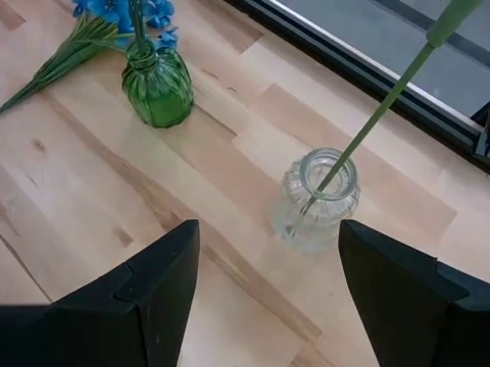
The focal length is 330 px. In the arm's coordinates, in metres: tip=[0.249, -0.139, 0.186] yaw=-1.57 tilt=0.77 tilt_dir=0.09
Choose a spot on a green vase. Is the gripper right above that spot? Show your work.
Green vase: at (156, 74)
Spot straight below the gripper: (278, 289)
Gap right in the image ≈ -0.104 m
Gap up in the image ≈ 0.182 m
Image right, in the arm's axes = (cos(yaw), sin(yaw)) = (cos(-1.57), sin(-1.57)) = (0.001, -1.000)
Image up, in the arm's axes = (-sin(yaw), cos(yaw)) = (1.000, 0.001)
Move = gap right * image right + gap up * image up = -0.104 * (0.001, -1.000) + 0.182 * (1.000, 0.001) = (0.182, 0.104) m
Goal = tip + move = (0.249, -0.139) + (0.182, 0.104) = (0.431, -0.035) m
Length of the move = sqrt(0.182^2 + 0.104^2) = 0.210 m
Lined up (within 0.02 m)? 0.210 >= 0.02, so no
